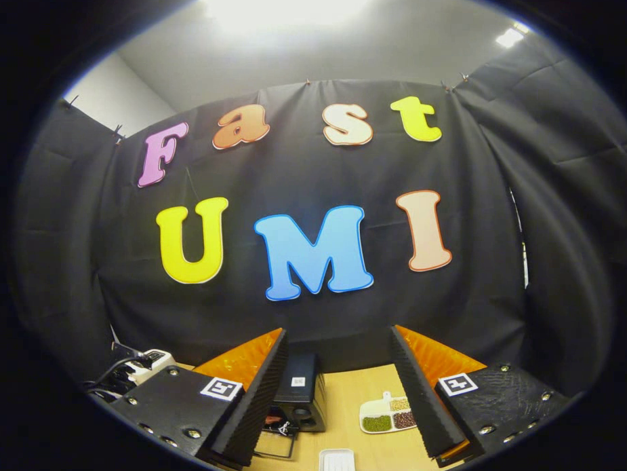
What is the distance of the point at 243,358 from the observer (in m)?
0.10

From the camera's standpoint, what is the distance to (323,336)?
2.071 feet

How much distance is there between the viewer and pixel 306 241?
662 millimetres

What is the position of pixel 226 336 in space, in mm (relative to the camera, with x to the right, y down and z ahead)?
(-312, 392, 640)

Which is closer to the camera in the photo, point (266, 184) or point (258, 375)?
point (258, 375)

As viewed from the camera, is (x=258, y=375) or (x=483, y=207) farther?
(x=483, y=207)

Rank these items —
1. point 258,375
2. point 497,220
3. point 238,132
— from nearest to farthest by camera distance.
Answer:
point 258,375, point 497,220, point 238,132

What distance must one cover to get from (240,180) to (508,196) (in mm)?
970

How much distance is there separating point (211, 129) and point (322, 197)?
564 millimetres

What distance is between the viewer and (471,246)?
61.8 cm

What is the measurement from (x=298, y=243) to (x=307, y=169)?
274mm

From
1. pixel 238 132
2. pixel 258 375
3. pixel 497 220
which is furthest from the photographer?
pixel 238 132

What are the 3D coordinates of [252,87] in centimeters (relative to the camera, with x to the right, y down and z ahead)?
(-34.0, -86.7, 84.4)

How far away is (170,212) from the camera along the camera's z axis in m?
0.68

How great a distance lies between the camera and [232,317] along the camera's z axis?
646 millimetres

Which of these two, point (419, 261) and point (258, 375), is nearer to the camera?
point (258, 375)

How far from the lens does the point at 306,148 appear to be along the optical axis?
2.265ft

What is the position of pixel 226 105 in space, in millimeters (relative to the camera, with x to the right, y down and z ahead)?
(-392, -630, 722)

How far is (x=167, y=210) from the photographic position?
68.3 cm

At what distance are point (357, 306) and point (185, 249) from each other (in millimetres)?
621

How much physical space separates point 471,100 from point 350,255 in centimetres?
96.1

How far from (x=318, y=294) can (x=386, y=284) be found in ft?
0.71

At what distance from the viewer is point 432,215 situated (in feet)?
2.13
